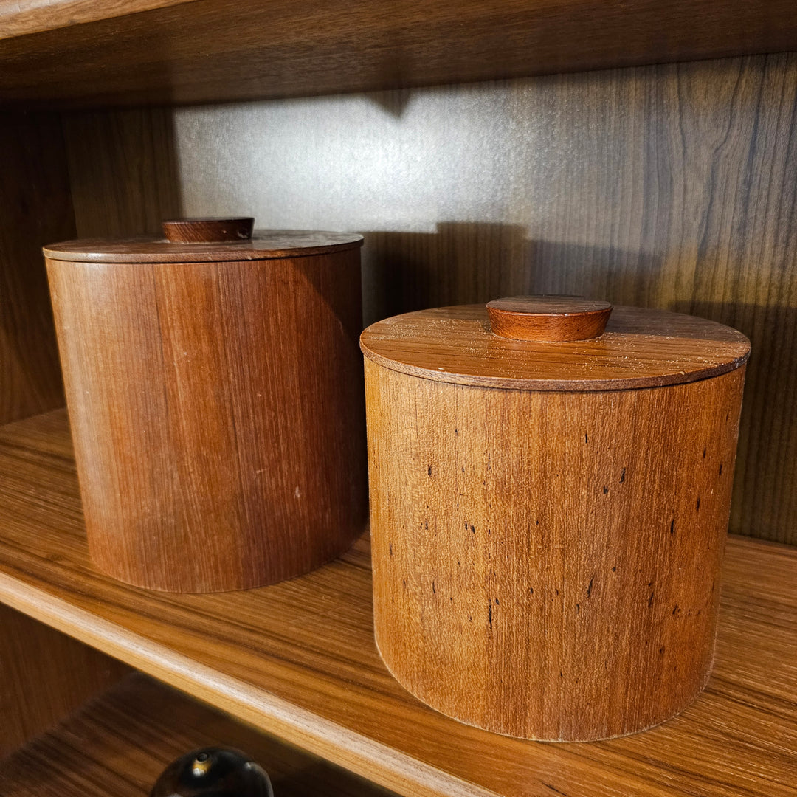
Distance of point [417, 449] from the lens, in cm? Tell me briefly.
Its depth is about 46.5 cm.

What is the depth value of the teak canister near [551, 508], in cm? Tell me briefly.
Maybe 44.2 cm.

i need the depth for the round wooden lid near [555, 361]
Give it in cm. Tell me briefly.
Roughly 44.8 cm.

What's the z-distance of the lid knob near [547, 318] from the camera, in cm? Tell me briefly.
47.5 cm, roughly.

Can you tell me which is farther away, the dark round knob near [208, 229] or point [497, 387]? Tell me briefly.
The dark round knob near [208, 229] is further away.

